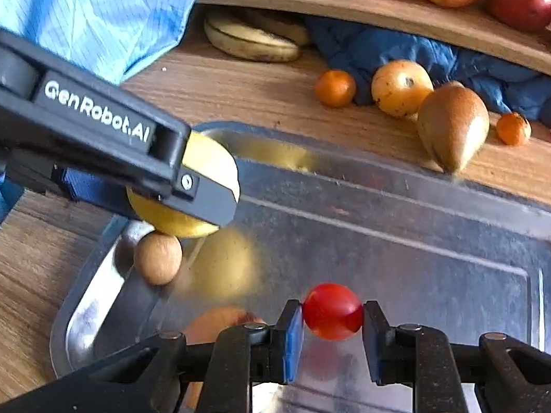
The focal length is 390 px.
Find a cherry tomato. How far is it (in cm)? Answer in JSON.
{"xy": [333, 310], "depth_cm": 13.3}
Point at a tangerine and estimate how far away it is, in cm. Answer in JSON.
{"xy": [334, 87], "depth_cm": 29.2}
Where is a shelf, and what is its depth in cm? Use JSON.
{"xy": [379, 10], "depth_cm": 29.3}
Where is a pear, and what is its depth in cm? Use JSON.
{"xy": [453, 129], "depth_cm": 24.2}
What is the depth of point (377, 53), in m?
0.31
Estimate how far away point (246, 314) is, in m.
0.16
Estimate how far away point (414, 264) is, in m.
0.22
